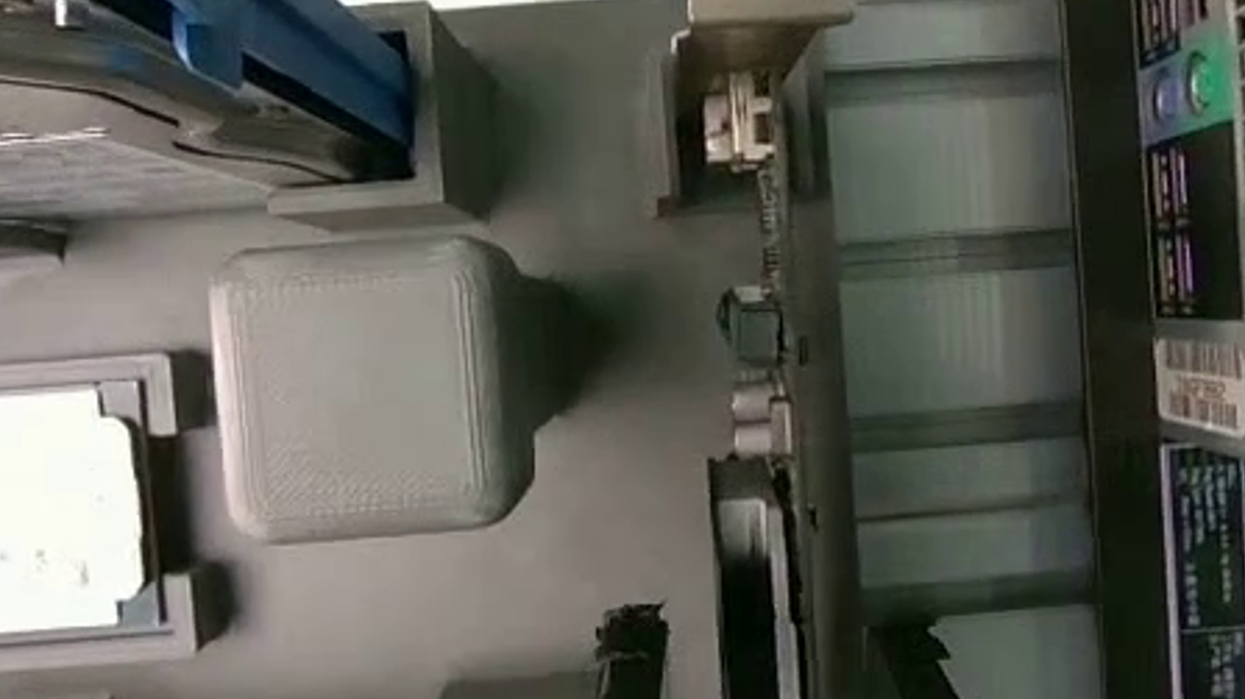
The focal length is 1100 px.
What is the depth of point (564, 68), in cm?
24.4
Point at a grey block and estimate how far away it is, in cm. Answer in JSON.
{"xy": [382, 385], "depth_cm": 10.4}
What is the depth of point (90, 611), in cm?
22.8
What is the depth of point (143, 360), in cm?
23.2
